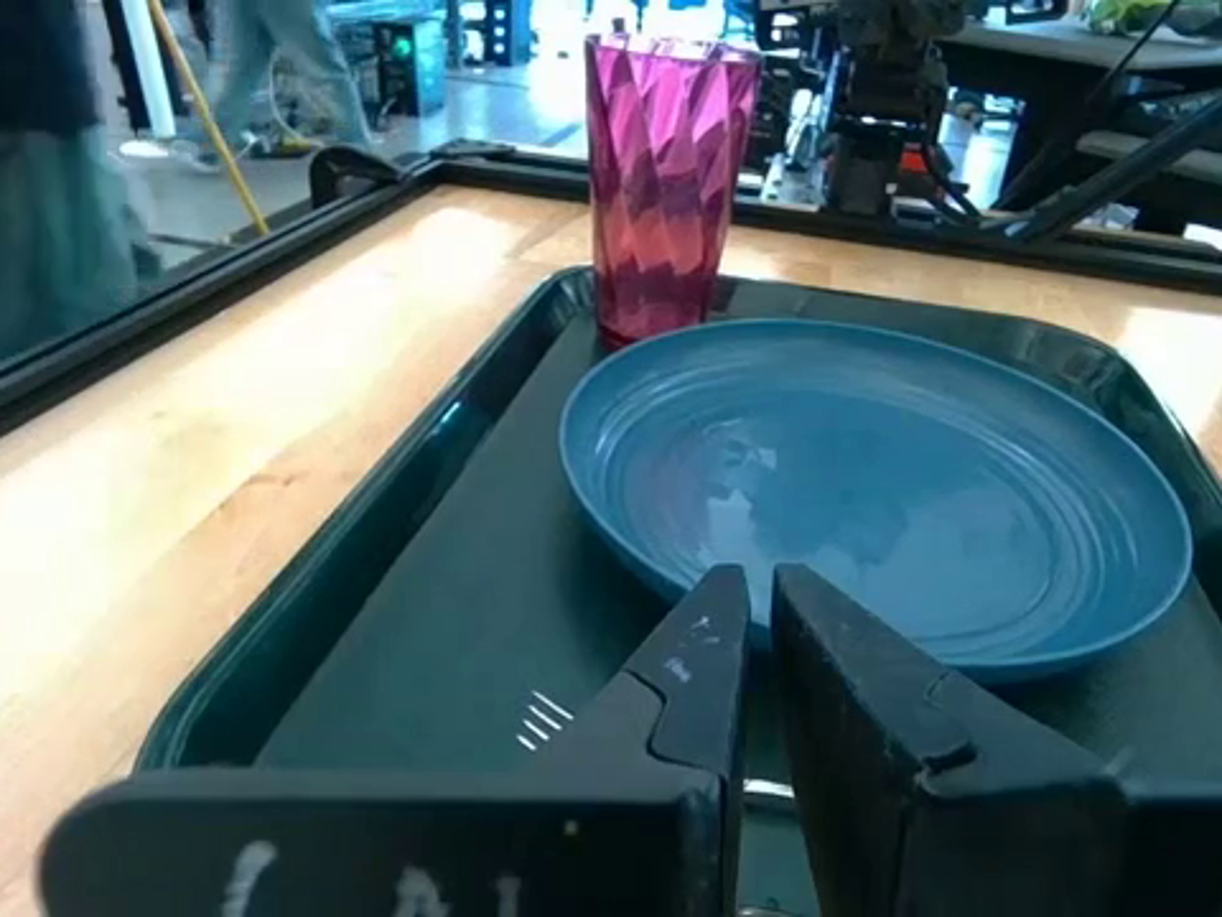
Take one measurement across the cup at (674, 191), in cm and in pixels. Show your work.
Real span ≈ 7.4 cm
Edges: (591, 191), (731, 191)
Span in pixels = 731 - 591 = 140 px
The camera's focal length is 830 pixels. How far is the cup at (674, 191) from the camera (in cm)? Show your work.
Depth = focal length · real span / span in pixels = 830 · 7.4 / 140 = 43.9 cm
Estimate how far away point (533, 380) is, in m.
0.442
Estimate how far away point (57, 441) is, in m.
0.362
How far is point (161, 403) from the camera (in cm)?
39.5
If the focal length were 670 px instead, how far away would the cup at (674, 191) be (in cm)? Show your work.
Depth = focal length · real span / span in pixels = 670 · 7.4 / 140 = 35.4 cm
